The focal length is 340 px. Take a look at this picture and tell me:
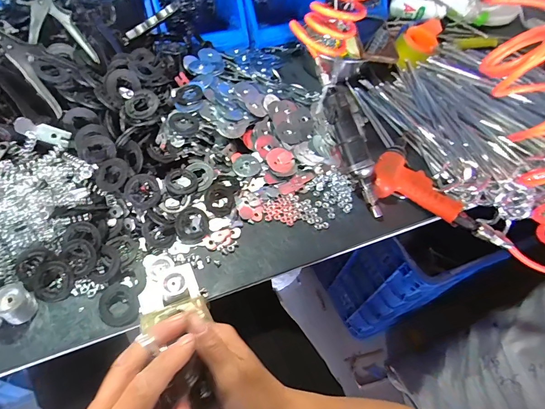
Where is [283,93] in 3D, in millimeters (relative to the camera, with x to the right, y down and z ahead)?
(20, -218, 664)

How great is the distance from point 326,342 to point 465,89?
0.748m

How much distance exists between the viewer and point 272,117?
1.950 ft

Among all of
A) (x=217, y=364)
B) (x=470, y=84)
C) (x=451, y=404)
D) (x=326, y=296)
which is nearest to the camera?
(x=217, y=364)

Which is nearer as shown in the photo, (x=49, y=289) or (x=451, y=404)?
(x=49, y=289)

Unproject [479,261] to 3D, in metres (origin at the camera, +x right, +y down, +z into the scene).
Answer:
(0.395, 0.110, 0.691)

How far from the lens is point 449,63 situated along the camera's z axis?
730 millimetres

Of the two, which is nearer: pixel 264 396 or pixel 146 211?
pixel 264 396

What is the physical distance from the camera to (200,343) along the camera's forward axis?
0.809ft

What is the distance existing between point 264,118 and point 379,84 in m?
0.296

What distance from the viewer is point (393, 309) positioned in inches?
32.84

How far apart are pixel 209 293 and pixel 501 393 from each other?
2.053ft

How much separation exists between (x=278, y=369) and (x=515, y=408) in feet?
1.572

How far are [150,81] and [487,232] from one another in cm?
55.7

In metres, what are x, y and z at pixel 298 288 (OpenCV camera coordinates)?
(0.077, 0.263, 1.065)

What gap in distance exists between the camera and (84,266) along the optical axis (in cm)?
40.9

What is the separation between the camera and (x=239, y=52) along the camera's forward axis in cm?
74.9

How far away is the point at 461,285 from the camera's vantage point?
2.853ft

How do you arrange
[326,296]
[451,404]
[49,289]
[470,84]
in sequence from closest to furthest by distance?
1. [49,289]
2. [470,84]
3. [451,404]
4. [326,296]

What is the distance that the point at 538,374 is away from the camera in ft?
2.077

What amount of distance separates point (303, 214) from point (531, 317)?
1.644 feet

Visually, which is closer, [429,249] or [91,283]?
[91,283]

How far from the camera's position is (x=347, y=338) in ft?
3.353
